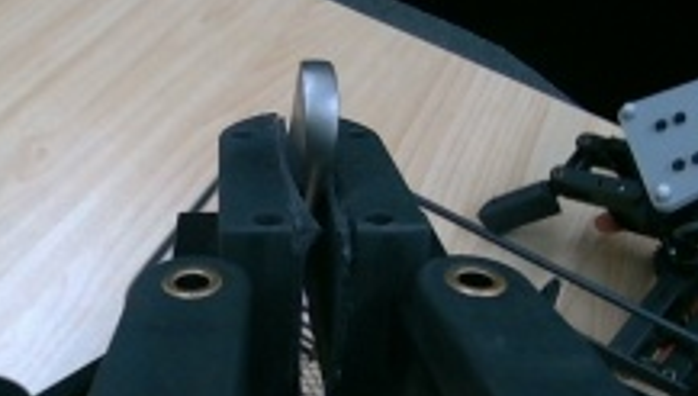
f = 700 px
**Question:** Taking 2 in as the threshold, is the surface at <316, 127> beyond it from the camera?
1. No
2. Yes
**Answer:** 2

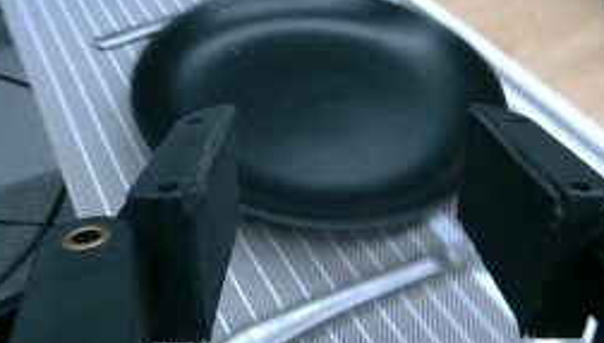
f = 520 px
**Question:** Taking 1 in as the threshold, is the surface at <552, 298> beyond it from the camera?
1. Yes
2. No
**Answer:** 1

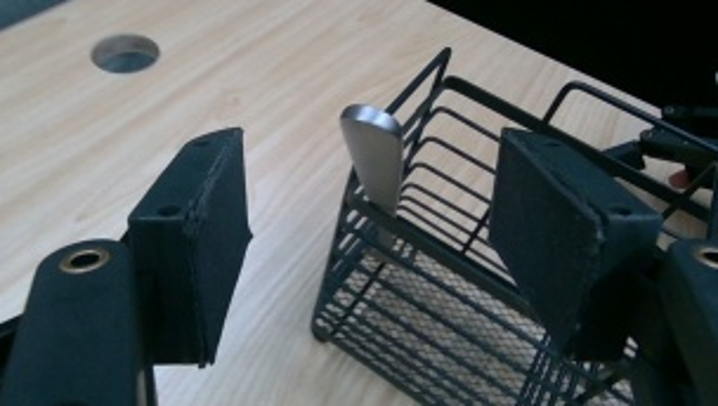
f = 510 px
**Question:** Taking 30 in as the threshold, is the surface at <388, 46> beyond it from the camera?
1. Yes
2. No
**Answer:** 2

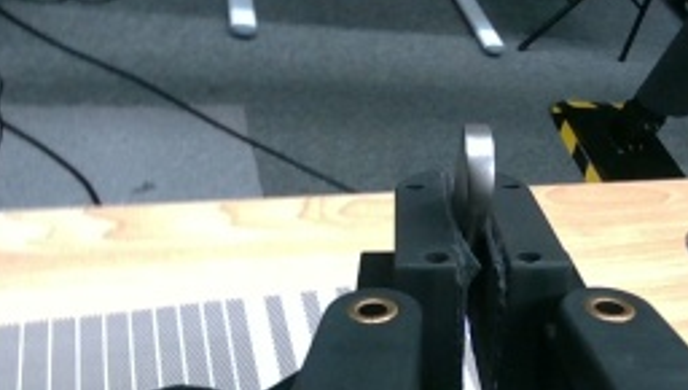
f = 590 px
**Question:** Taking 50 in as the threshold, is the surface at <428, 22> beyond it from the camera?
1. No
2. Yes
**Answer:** 2

